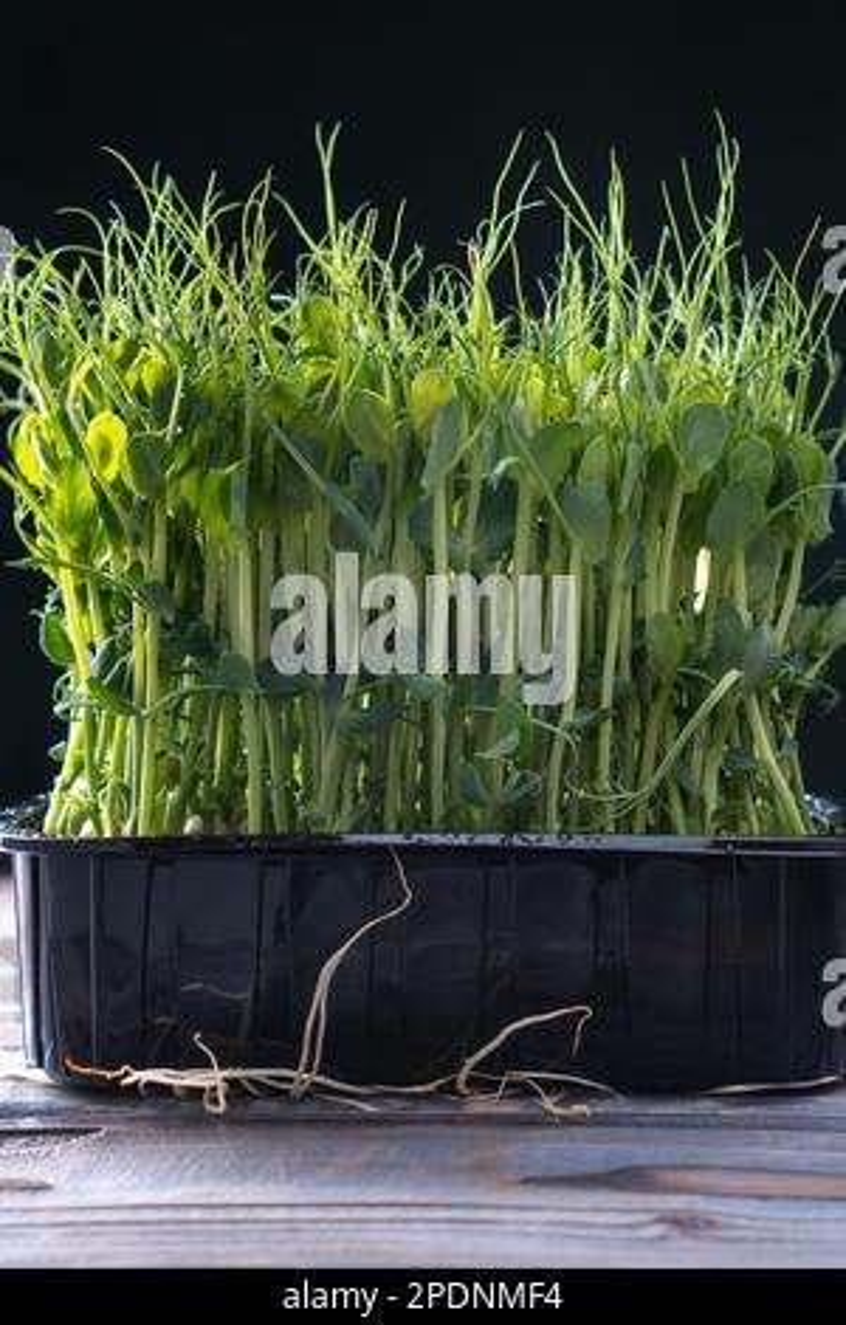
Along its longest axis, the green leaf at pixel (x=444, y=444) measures 19 millimeters.
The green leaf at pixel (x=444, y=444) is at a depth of 628 millimeters.
